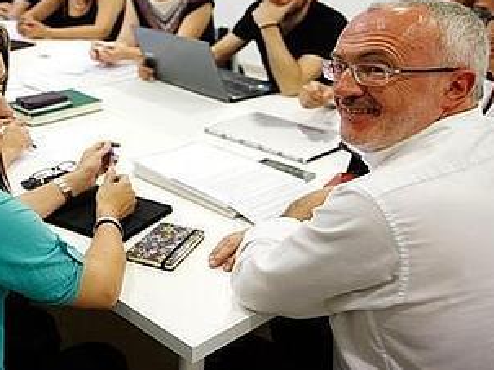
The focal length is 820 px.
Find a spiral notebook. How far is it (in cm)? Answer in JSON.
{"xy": [277, 136], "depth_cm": 171.6}
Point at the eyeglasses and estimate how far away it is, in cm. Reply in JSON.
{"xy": [375, 72], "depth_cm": 116.3}
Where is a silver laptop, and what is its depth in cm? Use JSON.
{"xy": [196, 67], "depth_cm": 202.7}
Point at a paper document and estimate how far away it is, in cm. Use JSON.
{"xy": [224, 180], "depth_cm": 147.4}
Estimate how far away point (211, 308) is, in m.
1.15
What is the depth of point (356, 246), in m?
1.05
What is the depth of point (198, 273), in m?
1.22
